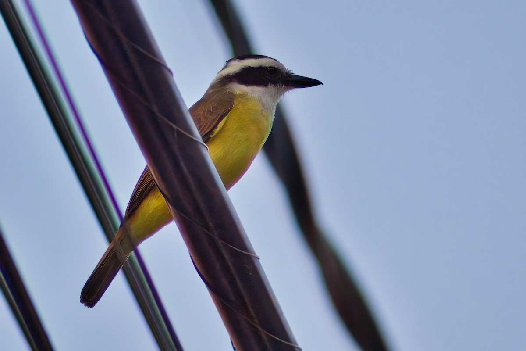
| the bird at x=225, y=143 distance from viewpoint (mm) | 520 |
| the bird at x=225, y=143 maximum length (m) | 0.21 |
